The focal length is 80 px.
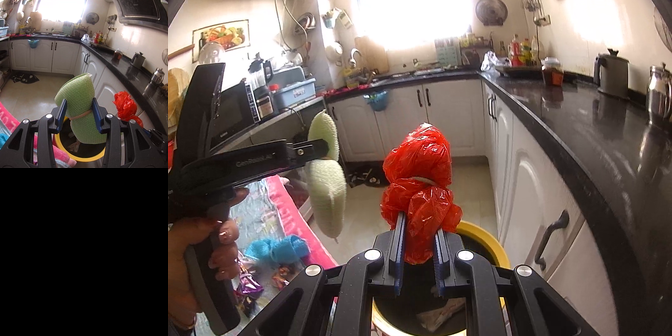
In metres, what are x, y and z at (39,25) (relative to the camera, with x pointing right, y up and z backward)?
(-0.905, 1.247, -1.135)

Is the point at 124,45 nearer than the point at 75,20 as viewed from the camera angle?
Yes

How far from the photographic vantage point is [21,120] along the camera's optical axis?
609mm

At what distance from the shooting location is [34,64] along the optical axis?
45.75 inches

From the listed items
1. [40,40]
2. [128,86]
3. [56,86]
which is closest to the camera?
[128,86]

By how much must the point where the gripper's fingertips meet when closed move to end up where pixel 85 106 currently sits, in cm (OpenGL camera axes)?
(1.2, 0.0, 1.8)

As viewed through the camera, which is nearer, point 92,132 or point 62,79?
point 92,132

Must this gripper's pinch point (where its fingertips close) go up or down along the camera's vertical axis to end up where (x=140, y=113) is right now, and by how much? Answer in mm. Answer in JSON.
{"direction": "down", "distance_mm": 95}

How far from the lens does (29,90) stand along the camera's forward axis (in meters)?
0.99

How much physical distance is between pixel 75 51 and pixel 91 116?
1.26 meters

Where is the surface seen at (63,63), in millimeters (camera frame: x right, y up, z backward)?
(-341, 360, -1309)

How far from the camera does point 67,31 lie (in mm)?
1385

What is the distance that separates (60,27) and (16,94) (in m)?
1.51

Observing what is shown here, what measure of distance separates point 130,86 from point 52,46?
1.20 m

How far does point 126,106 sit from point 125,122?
0.269 ft

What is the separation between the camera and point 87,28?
1415mm

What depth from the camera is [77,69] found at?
1.25m

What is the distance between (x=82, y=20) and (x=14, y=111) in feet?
6.73

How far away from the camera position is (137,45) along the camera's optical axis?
2.515 feet

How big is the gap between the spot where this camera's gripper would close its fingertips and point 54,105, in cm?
94.3

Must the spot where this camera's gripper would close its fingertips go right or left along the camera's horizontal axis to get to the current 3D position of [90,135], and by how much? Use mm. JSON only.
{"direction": "right", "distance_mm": 22}

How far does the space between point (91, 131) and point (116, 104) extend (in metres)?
0.09

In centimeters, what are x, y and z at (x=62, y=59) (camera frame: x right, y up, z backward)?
(-35.5, 41.4, -125.9)

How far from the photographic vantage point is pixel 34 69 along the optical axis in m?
1.22

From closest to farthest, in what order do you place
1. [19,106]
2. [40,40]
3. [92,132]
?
1. [92,132]
2. [19,106]
3. [40,40]

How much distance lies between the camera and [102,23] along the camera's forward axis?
143.7 centimetres

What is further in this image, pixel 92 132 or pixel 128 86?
pixel 128 86
